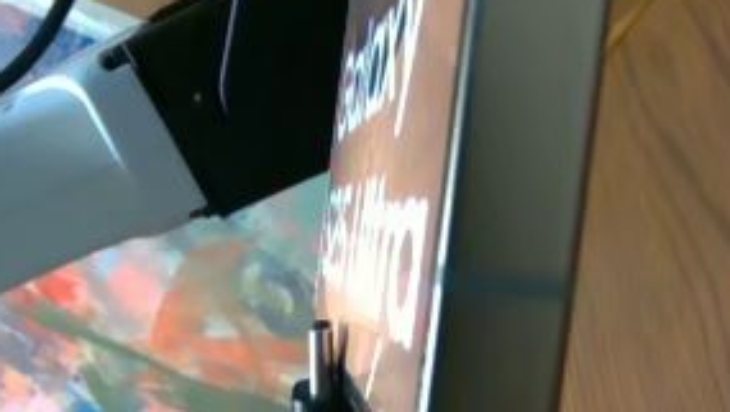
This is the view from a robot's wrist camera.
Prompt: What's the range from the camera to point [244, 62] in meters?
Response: roughly 0.225 m

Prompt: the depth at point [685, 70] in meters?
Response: roughly 0.635 m

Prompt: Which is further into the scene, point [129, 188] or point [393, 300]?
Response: point [129, 188]

